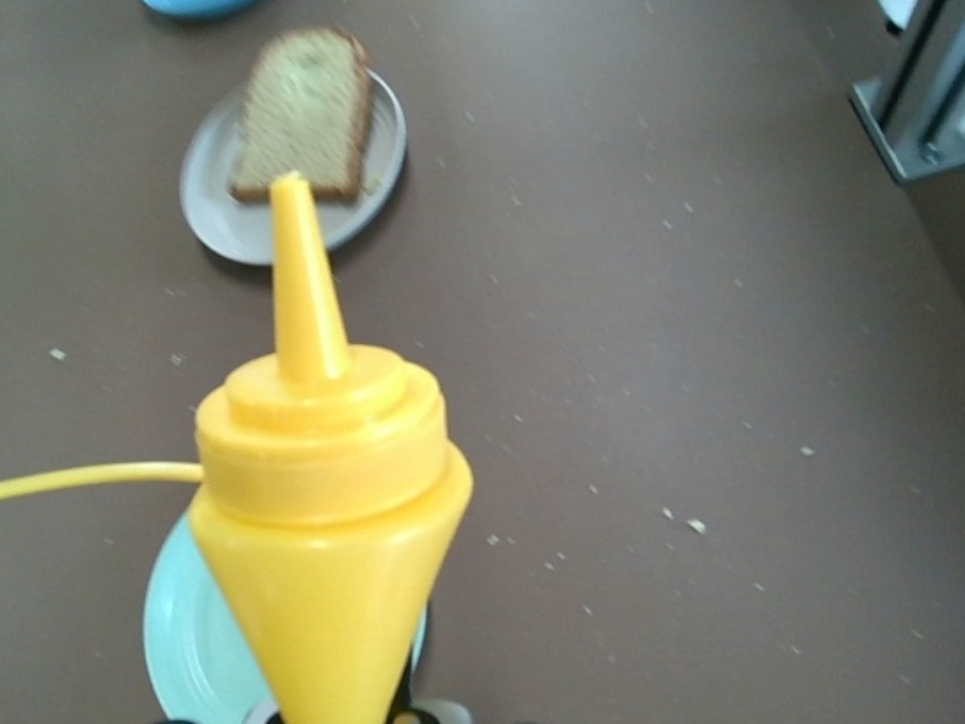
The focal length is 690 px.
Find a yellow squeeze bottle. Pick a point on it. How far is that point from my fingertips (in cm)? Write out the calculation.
Where the fingertips would meet: at (374, 673), depth ≈ 16.4 cm
Yellow squeeze bottle: at (334, 492), depth ≈ 9.9 cm
Ahead = object depth - fingertip depth = 9.9 - 16.4 = -6.5 cm
Right of the fingertips ≈ -0.1 cm
Down from the fingertips ≈ -5.0 cm
Total distance = √(ahead² + right² + down²) = √((-6.5)² + (-0.1)² + (-5.0)²) = 8.2 cm
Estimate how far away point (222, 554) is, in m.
0.098
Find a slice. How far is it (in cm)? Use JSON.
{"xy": [305, 109], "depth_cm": 56.4}
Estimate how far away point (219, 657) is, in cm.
45.9
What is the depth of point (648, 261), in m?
0.467
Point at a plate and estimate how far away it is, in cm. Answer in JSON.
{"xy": [231, 226], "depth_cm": 58.2}
